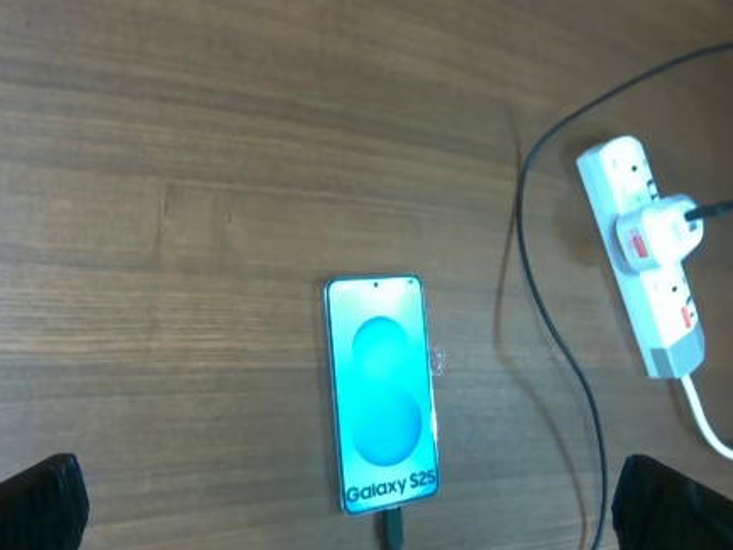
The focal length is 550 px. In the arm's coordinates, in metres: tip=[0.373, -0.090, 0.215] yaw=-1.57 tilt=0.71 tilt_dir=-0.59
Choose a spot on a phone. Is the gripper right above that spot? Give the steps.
Phone: pixel (376, 312)
Going straight down, the gripper lands at: (176, 390)
Offset right in the image ≈ 0.120 m
Offset up in the image ≈ 0.048 m
Image right, in the arm's axes = (cos(yaw), sin(yaw)) = (cos(-1.57), sin(-1.57)) = (0.001, -1.000)
Image up, in the arm's axes = (-sin(yaw), cos(yaw)) = (1.000, 0.001)
Move = offset right · image right + offset up · image up = 0.120 · (0.001, -1.000) + 0.048 · (1.000, 0.001) = (0.048, -0.120) m
New position = tip + move = (0.373, -0.090) + (0.048, -0.120) = (0.421, -0.210) m
Length of the move = √(0.048² + (-0.120)²) = 0.129 m
Lined up (within 0.02 m)? 0.129 ≥ 0.02, so no
